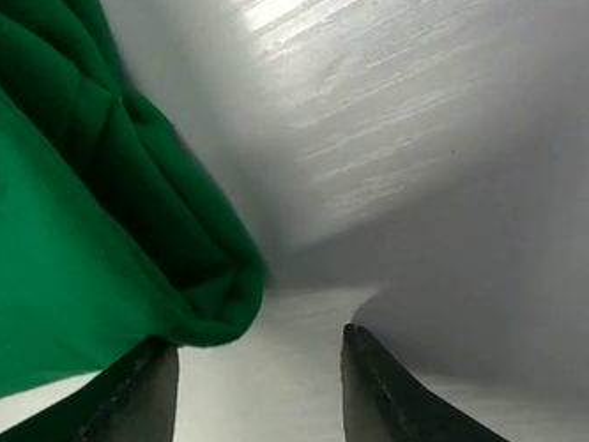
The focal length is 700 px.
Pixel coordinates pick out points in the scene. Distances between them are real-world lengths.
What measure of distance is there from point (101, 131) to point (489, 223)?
7.2 cm

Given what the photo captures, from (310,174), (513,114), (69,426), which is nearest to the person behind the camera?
(69,426)

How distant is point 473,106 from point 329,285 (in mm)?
48

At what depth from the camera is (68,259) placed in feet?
0.406

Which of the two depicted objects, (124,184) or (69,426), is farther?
(124,184)

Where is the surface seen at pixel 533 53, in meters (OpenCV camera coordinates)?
(0.035, -0.025, 0.105)

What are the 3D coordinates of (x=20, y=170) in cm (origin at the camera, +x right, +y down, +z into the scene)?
(-4.6, -0.8, 11.7)

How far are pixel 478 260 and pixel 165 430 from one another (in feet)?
0.215

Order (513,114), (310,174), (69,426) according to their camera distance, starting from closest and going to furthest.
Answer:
1. (69,426)
2. (513,114)
3. (310,174)

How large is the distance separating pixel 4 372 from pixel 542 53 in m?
0.127

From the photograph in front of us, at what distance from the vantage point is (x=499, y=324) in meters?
0.129

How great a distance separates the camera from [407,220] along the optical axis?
127 millimetres

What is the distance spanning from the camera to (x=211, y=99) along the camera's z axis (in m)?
0.135

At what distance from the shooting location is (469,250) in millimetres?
124

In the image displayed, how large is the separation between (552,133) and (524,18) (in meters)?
0.018

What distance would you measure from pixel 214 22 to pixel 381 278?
0.057 meters

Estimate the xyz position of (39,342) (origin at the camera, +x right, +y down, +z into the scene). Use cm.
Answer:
(-5.3, 2.5, 14.2)

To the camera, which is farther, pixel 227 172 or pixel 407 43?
pixel 227 172

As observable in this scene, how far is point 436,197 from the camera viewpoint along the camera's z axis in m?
0.123

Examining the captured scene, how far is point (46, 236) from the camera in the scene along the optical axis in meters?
0.123

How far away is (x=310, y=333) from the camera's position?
0.497 ft

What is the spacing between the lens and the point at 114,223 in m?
0.125
